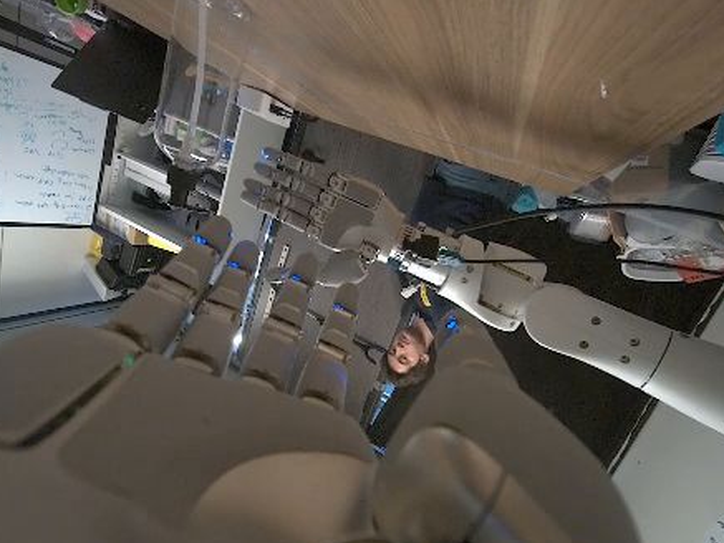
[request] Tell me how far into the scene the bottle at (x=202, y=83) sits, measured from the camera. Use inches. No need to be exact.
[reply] 13
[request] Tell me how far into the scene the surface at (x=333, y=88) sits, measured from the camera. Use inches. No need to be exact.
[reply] 20
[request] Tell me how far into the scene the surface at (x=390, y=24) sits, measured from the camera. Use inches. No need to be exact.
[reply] 10
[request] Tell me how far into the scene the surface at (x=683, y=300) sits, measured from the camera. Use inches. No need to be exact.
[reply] 67
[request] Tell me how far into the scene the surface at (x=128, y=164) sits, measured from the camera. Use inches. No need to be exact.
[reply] 79
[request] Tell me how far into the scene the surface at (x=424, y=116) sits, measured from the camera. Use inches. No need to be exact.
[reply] 19
